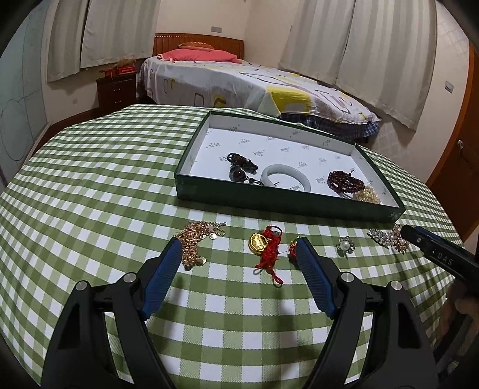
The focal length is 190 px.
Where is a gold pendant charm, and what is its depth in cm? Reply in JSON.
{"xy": [257, 243], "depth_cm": 16.4}
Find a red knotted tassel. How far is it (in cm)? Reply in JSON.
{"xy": [270, 254], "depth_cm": 15.2}
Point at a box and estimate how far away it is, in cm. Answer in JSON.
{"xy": [268, 142], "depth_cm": 33.4}
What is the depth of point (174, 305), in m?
0.115
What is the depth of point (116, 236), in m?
0.146
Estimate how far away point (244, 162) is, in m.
0.255
